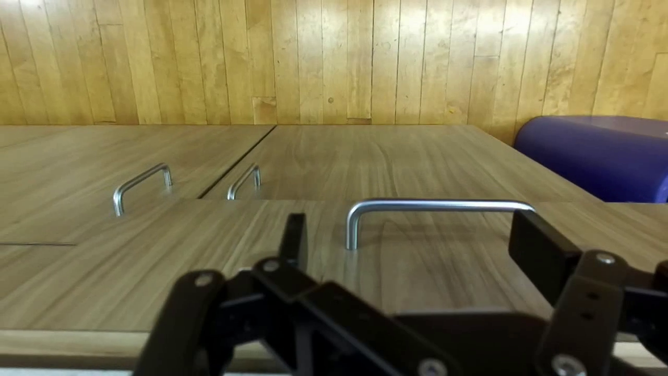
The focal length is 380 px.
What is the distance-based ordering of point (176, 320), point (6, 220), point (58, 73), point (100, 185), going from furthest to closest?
point (58, 73)
point (100, 185)
point (6, 220)
point (176, 320)

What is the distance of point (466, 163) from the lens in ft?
1.857

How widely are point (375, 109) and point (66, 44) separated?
2.452 ft

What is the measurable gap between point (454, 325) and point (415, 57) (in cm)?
86.7

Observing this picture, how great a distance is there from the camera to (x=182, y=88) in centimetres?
92.2

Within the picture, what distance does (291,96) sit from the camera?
0.917 meters

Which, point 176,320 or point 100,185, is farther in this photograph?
point 100,185

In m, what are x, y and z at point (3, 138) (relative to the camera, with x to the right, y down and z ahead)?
(-0.647, -0.087, 0.739)

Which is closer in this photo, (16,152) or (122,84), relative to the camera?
(16,152)

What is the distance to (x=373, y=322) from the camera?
0.081 meters

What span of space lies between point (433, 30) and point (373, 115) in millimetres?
232

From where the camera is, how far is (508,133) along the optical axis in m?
0.927

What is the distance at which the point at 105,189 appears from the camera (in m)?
0.452

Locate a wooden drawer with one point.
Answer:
(427,271)

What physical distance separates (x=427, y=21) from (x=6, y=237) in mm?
826

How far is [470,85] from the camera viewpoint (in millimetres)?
894

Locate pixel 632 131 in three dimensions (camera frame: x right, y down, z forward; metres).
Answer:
(0.476, -0.084, 0.616)

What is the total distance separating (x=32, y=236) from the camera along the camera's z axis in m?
0.330
